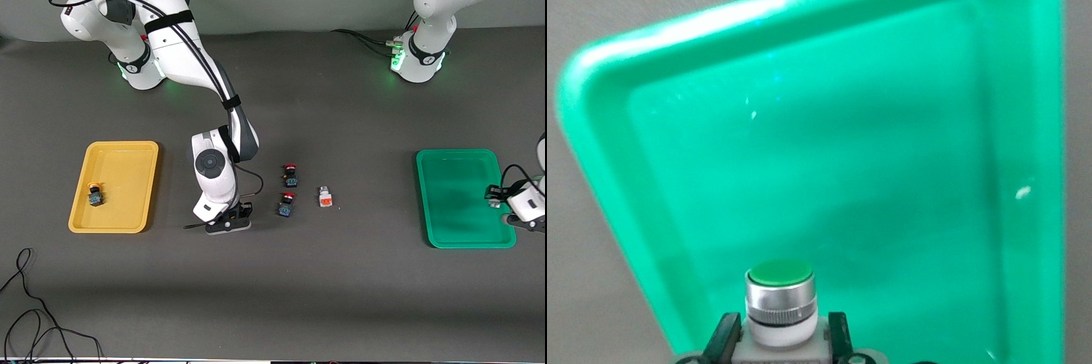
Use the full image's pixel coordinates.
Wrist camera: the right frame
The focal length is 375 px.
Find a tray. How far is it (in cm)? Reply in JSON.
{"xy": [882, 118], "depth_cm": 22.8}
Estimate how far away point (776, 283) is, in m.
0.138
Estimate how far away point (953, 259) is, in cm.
26.6
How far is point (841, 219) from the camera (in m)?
0.250
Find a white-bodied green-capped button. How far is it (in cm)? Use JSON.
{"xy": [779, 296], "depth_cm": 13.5}
